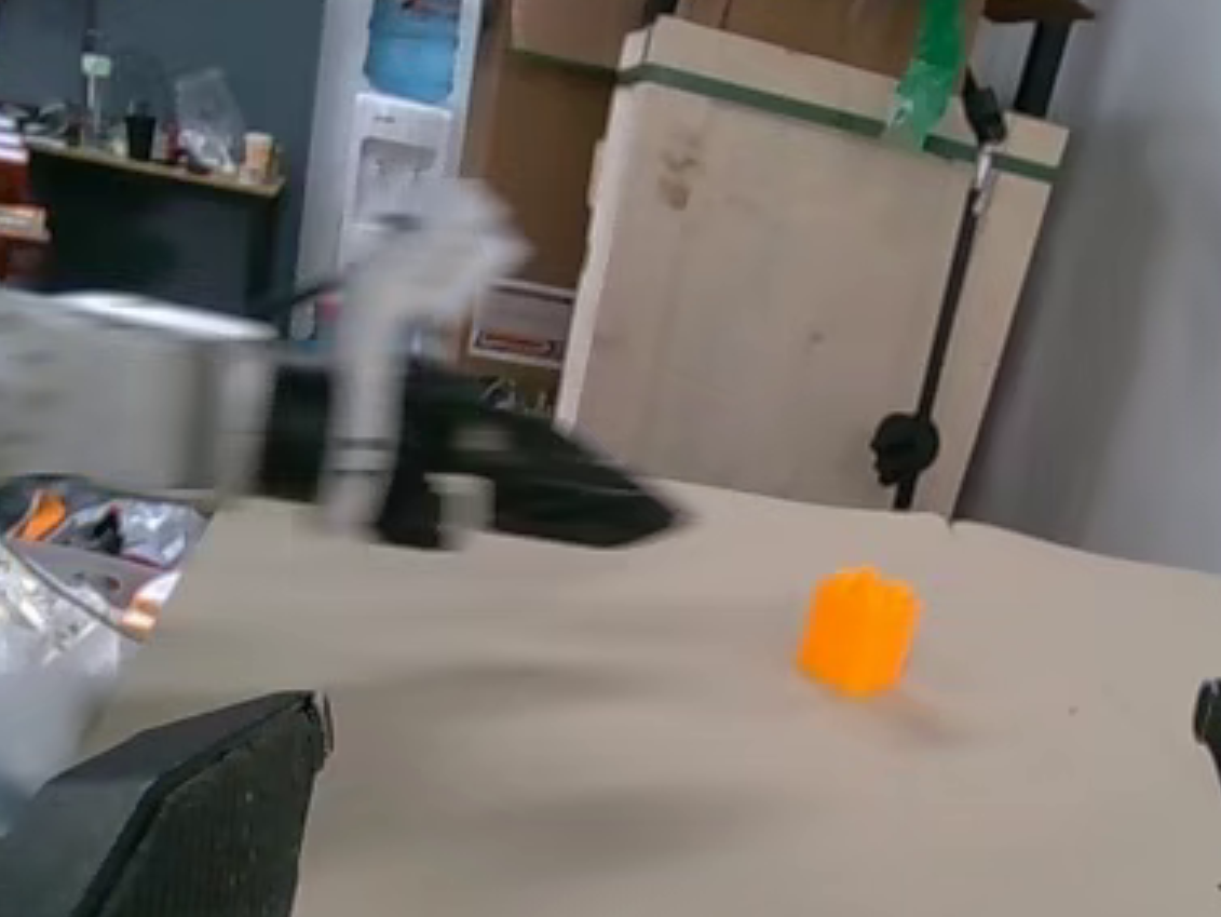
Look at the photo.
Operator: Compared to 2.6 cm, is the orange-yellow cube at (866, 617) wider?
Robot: yes
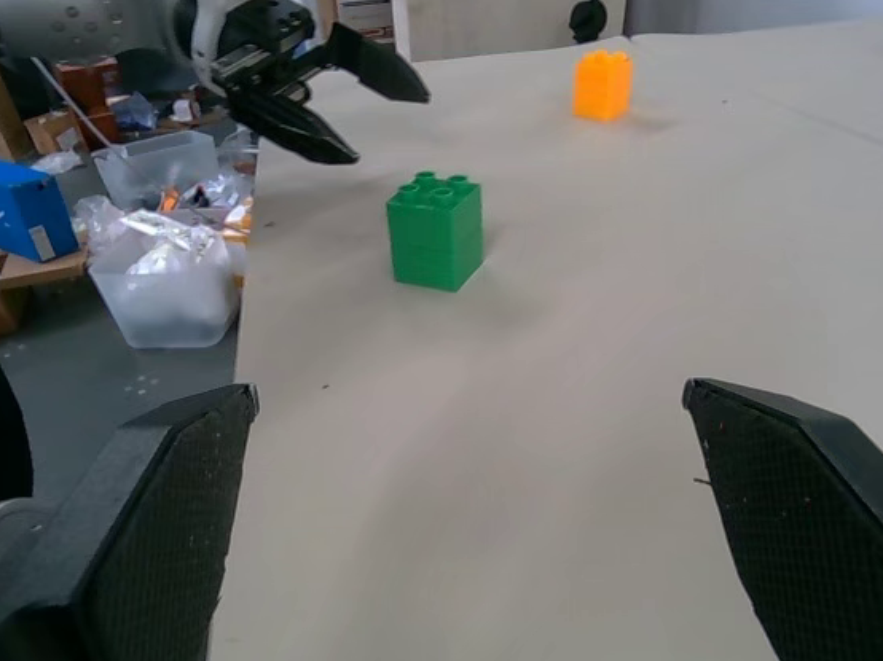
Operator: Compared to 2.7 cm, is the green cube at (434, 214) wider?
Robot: yes
